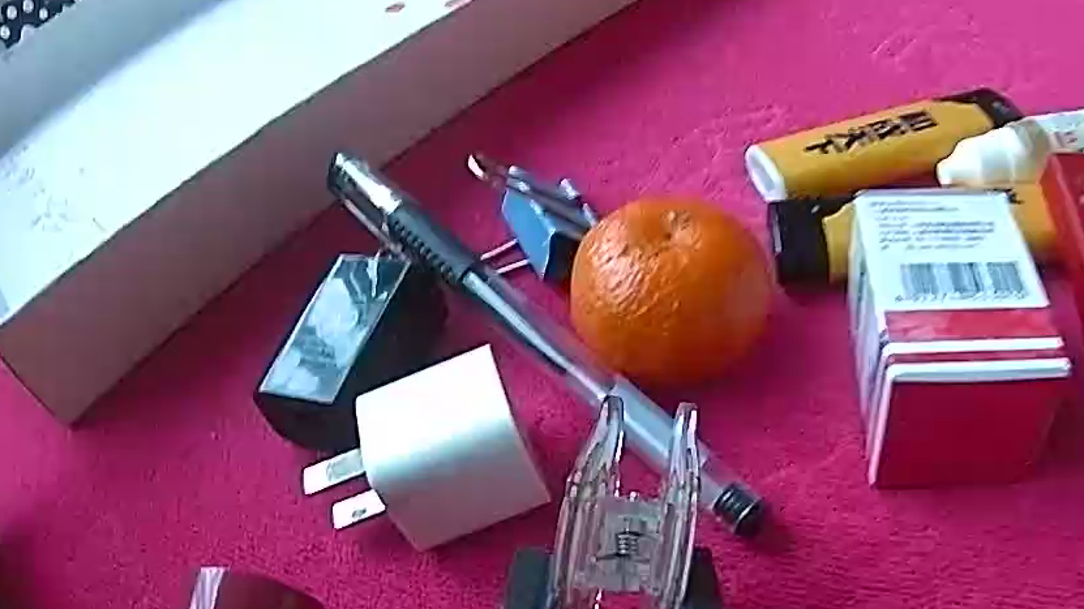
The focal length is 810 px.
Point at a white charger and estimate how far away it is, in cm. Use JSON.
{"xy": [450, 466], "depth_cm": 13.9}
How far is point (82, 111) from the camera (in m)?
0.32
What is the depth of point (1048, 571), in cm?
12.9
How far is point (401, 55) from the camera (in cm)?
22.0
